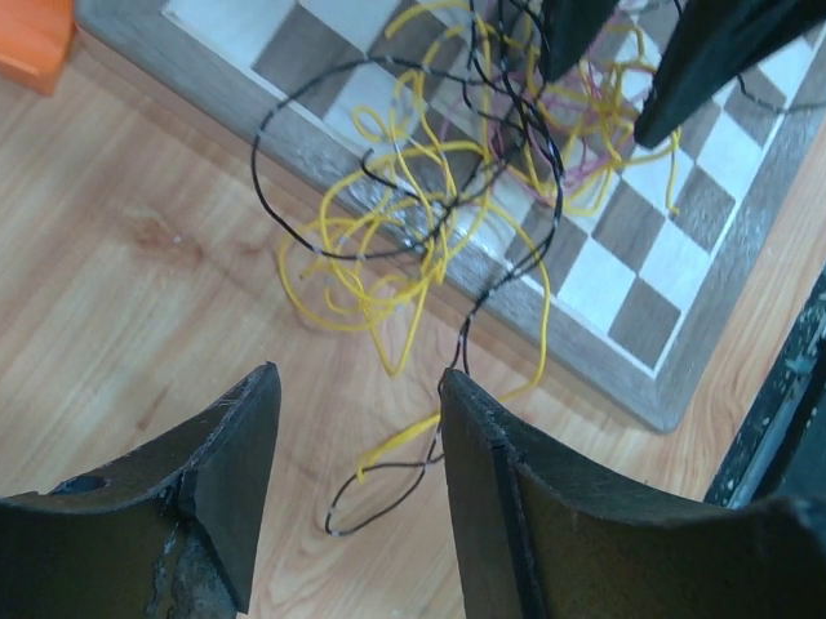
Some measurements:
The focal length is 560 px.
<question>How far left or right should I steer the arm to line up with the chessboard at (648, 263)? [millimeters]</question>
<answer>Right 126 millimeters</answer>
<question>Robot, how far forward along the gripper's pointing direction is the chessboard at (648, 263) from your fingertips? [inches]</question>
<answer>About 3.5 inches</answer>
